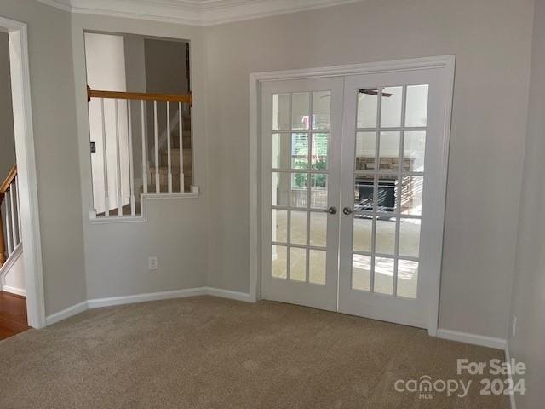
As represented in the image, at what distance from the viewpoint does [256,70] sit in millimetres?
3617

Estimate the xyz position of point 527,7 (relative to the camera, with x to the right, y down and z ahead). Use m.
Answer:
(1.60, -1.23, 2.66)

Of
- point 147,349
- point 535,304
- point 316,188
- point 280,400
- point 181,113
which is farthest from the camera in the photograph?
point 181,113

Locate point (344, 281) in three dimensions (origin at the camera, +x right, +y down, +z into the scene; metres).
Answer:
(0.60, 0.64, 3.54)

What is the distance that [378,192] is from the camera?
3322mm

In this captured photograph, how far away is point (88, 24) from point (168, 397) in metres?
2.89

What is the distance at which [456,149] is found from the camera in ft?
9.72

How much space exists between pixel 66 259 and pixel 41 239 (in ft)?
1.00

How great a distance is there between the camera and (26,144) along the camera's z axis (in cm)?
310

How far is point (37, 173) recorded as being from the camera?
319cm

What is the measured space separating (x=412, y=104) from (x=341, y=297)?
164 centimetres

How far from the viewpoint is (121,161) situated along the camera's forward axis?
479cm

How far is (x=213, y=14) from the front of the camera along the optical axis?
12.0 feet

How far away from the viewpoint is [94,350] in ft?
9.67

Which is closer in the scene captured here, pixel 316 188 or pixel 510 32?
pixel 510 32

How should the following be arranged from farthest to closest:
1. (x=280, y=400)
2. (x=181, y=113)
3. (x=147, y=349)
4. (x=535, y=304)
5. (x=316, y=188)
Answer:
(x=181, y=113), (x=316, y=188), (x=147, y=349), (x=280, y=400), (x=535, y=304)

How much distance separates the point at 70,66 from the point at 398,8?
256 centimetres

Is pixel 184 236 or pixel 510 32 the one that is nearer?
pixel 510 32

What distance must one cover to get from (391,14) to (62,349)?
10.9ft

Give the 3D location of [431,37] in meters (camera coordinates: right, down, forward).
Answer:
(1.11, -1.17, 2.96)

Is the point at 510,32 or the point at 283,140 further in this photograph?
the point at 283,140

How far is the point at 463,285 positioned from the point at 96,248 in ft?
9.72

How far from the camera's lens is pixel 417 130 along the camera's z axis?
3109mm
